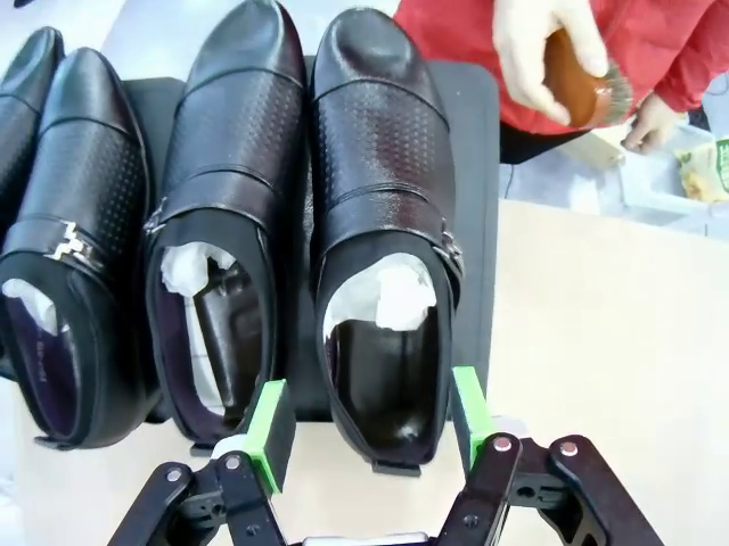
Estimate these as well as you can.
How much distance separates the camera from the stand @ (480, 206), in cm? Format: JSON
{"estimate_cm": 26.3}
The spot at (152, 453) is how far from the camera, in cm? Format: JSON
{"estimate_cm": 32.7}
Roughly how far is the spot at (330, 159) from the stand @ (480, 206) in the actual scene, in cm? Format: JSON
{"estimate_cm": 12.0}
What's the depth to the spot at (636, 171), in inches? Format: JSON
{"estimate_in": 51.0}
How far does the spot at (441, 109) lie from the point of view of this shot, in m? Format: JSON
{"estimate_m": 0.208}
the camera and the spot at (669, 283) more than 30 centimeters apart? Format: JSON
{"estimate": true}
